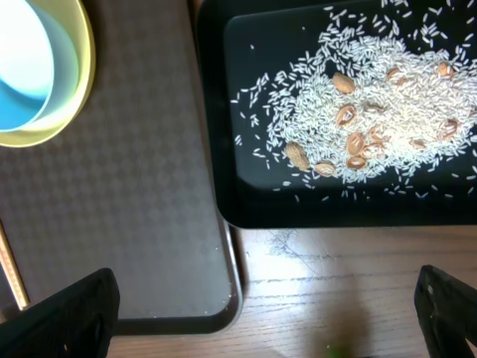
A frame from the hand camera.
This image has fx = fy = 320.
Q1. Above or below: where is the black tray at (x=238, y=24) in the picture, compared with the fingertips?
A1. above

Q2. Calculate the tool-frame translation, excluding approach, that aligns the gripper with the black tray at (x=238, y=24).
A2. left by 2.1 cm and up by 7.6 cm

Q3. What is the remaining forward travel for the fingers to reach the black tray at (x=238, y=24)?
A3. 23.0 cm

